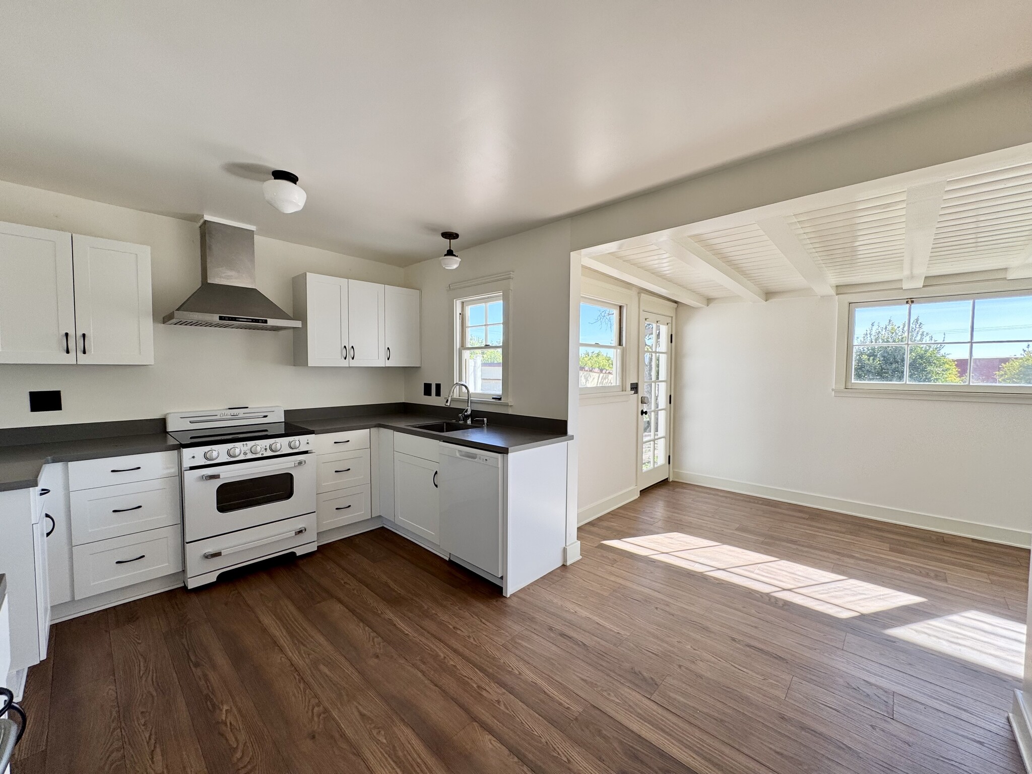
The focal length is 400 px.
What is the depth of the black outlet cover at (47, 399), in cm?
255.5
